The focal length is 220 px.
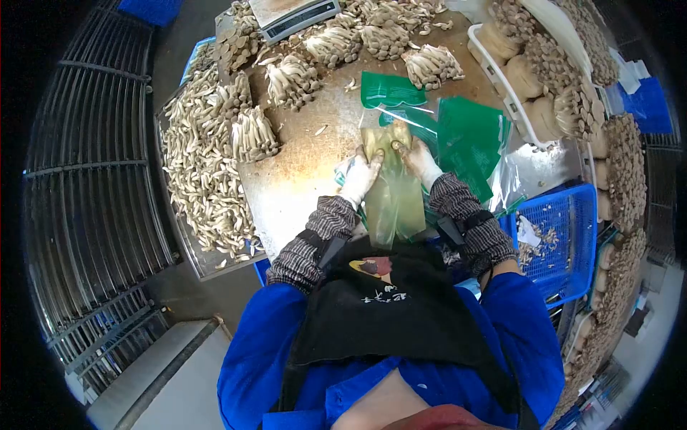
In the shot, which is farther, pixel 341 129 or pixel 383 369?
pixel 341 129

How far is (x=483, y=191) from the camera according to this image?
22.96 inches

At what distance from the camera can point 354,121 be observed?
578 mm

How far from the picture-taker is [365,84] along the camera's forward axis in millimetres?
550

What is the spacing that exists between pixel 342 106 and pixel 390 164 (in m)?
0.23

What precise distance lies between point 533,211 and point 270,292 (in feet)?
3.57

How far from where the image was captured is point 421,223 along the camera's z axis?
566mm

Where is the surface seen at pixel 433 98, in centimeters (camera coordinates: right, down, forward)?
(22.6, -34.0, 54.8)

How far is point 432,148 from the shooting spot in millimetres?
581

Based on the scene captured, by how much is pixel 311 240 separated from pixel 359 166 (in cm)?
19.3

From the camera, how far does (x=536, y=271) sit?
2.690 ft

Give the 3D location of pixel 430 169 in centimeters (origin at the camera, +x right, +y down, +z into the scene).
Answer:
(16.2, -9.8, 45.1)

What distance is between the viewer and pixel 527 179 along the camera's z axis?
54.9cm

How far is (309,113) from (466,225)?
508 mm

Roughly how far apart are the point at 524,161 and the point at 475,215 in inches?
15.87

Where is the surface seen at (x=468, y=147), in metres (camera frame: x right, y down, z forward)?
(0.331, -0.197, 0.564)

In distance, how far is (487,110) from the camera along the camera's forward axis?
1.783 ft

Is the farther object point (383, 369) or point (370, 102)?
point (370, 102)

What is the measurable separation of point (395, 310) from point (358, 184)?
0.29 m

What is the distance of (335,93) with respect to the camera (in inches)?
22.31
